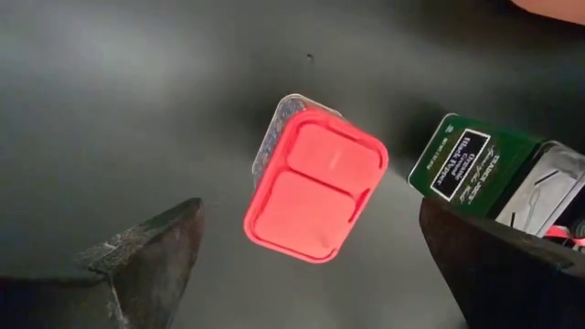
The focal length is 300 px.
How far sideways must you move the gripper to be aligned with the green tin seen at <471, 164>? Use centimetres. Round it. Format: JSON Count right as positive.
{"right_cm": 9}
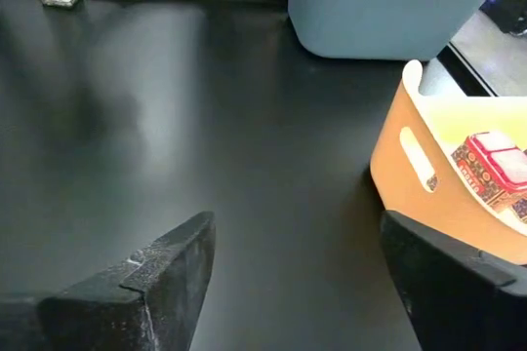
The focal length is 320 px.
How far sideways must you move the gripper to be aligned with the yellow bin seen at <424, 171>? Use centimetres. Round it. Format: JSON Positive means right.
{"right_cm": 11}
